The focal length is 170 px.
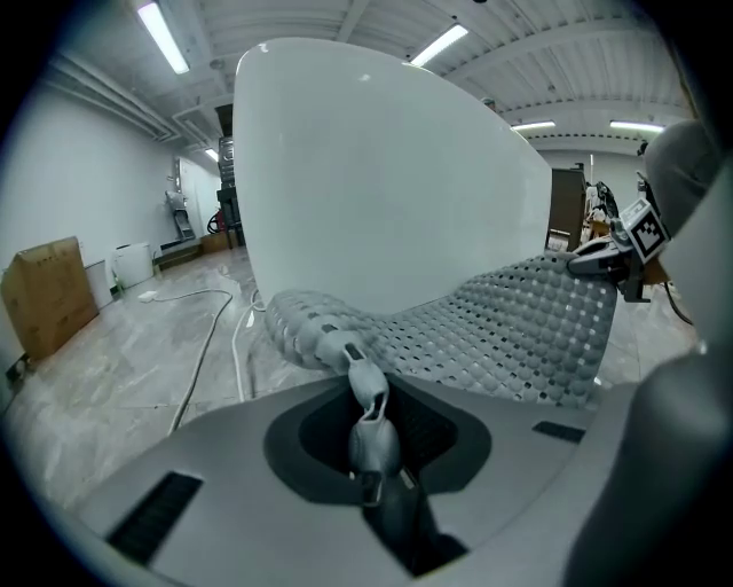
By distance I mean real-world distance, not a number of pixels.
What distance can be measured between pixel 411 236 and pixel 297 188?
23.4cm

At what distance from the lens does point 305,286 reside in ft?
0.936

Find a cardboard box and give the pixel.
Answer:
[45,299]

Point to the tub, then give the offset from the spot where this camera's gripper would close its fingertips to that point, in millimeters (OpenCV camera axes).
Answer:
(377, 185), offset (5, -243, 171)

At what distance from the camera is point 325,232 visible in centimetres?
27.3

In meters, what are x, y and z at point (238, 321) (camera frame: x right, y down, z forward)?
(-0.337, 0.079, 0.377)

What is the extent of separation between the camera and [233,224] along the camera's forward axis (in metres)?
2.019

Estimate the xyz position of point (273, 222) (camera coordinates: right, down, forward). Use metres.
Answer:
(-0.150, -0.105, 0.237)

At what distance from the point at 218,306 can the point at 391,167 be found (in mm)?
633

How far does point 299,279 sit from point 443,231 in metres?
0.334

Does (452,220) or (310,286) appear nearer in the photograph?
(310,286)

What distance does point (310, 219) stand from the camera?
25.7 cm

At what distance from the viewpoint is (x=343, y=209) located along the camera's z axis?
272 millimetres

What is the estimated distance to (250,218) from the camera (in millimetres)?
231

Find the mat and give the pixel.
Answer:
(491, 326)

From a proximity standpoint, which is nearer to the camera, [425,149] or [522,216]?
[425,149]

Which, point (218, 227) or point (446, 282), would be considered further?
point (218, 227)

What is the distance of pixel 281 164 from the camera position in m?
0.207

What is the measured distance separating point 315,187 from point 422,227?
0.227m

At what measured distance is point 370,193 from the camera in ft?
0.924
